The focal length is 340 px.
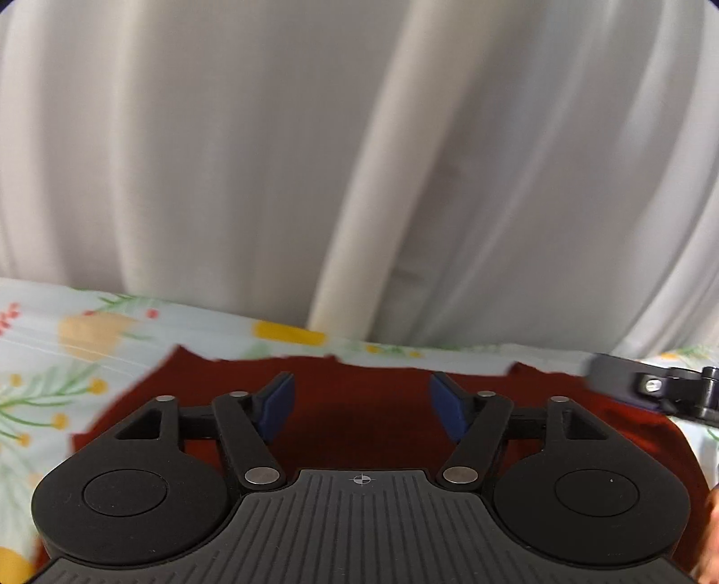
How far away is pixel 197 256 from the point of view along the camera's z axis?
0.851 ft

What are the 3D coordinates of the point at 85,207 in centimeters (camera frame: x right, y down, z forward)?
(-25.0, -8.1, 22.2)

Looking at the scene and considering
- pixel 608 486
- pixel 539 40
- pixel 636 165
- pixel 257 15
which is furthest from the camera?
pixel 636 165

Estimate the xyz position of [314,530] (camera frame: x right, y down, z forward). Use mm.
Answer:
(-8, 39, 47)

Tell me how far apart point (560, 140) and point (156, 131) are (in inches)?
12.79

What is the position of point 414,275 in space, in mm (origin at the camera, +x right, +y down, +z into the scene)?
(48, -21, 313)

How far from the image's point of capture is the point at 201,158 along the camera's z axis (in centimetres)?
21.3

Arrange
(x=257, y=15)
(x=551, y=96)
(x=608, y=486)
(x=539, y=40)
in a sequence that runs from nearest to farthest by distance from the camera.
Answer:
(x=608, y=486), (x=257, y=15), (x=539, y=40), (x=551, y=96)

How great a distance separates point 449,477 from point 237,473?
4.3 cm

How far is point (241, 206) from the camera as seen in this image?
0.24 meters

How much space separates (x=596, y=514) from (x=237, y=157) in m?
0.27

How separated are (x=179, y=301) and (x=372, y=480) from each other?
0.916 ft

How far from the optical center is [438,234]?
290 mm

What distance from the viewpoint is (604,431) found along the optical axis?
68mm

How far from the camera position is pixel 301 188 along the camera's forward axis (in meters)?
0.25

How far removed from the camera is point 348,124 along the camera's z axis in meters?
0.22

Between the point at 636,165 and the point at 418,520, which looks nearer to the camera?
the point at 418,520

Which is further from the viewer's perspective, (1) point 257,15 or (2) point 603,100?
(2) point 603,100

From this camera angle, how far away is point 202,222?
0.24 metres

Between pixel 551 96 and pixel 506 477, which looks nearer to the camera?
pixel 506 477

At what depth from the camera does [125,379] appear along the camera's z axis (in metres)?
0.19

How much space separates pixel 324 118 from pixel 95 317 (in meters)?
0.25

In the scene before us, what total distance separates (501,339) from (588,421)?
0.32 m
